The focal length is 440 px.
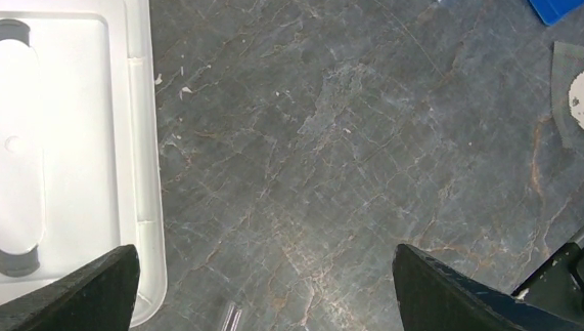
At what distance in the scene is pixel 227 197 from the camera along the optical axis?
0.375 m

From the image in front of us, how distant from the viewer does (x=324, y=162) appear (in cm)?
40.4

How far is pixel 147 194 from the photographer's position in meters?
0.347

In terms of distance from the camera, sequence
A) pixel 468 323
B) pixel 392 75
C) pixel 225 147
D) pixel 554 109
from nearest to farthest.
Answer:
pixel 468 323 → pixel 225 147 → pixel 392 75 → pixel 554 109

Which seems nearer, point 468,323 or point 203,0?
point 468,323

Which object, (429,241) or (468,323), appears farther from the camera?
(429,241)

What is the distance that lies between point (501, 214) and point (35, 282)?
42.3 centimetres

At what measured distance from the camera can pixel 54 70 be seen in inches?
13.87

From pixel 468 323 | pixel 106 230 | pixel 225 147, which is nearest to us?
pixel 468 323

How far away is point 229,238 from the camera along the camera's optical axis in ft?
1.209

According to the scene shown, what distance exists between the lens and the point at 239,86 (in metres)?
0.396

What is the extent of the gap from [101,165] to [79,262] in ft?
0.257

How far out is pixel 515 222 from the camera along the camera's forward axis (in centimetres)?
44.8

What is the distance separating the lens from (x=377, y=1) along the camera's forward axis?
45.1 centimetres

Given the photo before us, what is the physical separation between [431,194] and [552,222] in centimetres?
14.2

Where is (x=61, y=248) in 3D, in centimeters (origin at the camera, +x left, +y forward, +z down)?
(17.8, 32.8, 6.4)

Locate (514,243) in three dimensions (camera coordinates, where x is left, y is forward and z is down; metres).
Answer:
(-0.221, 0.444, 0.078)

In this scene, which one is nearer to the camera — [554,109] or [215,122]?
[215,122]

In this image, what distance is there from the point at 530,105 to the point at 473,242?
0.536 feet

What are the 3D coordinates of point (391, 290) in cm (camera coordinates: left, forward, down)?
(-9.0, 39.9, 11.4)

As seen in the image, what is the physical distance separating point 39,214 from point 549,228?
1.565 ft

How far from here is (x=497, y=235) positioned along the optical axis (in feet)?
1.444

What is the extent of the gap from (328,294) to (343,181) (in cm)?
10.2
